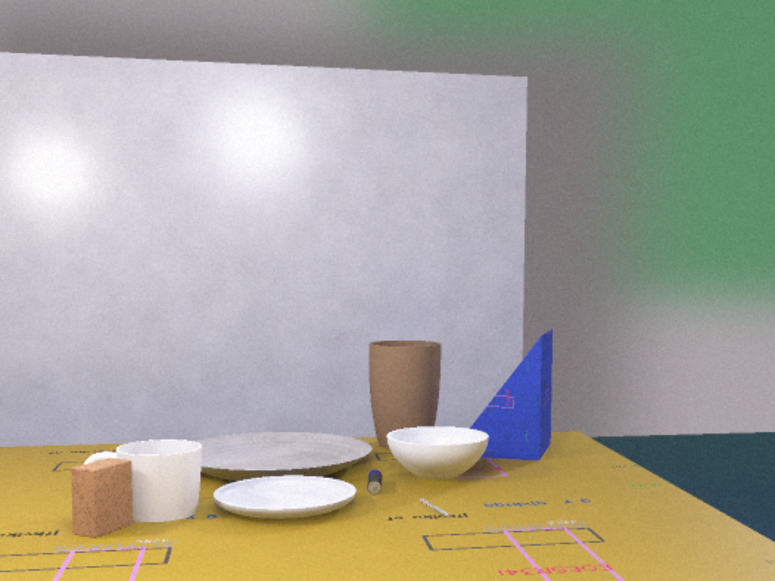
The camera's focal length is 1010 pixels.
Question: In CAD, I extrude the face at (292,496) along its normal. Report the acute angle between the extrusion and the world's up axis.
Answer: roughly 1 deg

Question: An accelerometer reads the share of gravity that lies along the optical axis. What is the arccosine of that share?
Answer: roughly 88 deg

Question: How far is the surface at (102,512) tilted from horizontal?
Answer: roughly 90 deg

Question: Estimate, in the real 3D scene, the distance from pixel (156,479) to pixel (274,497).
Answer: roughly 12.4 centimeters

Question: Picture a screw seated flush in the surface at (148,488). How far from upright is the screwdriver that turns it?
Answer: roughly 85 deg

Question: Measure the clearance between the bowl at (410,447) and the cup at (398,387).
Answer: roughly 7.7 centimeters

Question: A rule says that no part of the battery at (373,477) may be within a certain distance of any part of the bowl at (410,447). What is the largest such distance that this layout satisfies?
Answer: roughly 2.6 centimeters

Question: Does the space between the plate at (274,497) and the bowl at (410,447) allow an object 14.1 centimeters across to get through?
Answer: no

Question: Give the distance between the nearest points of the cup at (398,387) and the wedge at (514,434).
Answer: roughly 3.4 centimeters

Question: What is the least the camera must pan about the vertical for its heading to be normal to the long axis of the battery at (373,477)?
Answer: roughly 90 deg

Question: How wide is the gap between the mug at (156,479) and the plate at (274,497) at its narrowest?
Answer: roughly 1.3 centimeters

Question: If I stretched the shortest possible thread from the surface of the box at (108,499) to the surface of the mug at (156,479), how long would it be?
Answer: roughly 0.6 centimeters

